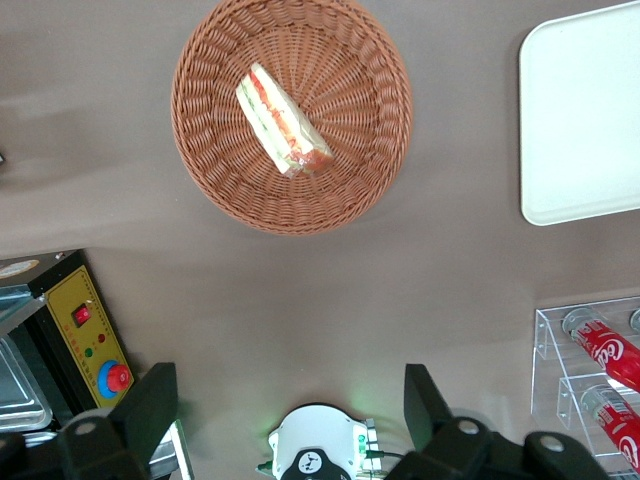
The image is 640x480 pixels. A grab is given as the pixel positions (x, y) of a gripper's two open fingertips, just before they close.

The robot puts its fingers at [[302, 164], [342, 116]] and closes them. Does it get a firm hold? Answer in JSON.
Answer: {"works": false, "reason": "finger_hits_object"}

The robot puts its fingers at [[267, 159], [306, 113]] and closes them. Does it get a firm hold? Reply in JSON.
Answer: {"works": true}

